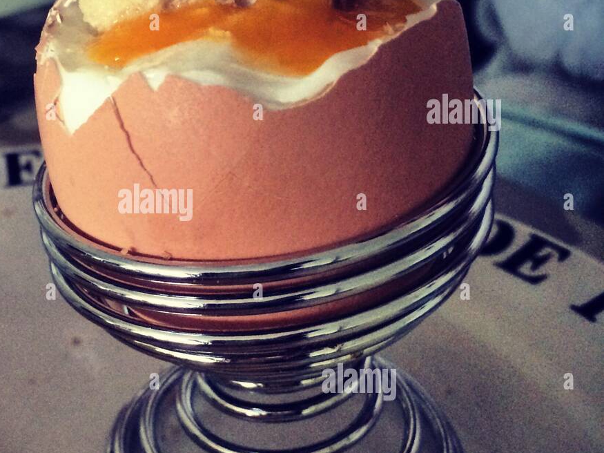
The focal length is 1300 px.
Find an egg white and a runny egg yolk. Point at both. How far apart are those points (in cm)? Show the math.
Egg white: at (221, 57), depth ≈ 12.1 cm
Runny egg yolk: at (264, 28), depth ≈ 12.4 cm
Offset in the image plane ≈ 0.5 cm
Depth offset = 12.4 - 12.1 = 0.3 cm
Distance = √(offset in the image plane² + depth offset²) = √(0.5² + 0.3²) = 0.6 cm
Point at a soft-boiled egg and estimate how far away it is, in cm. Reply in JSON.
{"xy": [257, 111], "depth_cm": 11.9}
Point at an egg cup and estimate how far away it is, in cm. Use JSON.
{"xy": [279, 389], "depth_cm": 14.9}
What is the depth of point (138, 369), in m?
0.173
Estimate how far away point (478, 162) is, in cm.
13.3
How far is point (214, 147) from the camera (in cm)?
12.2
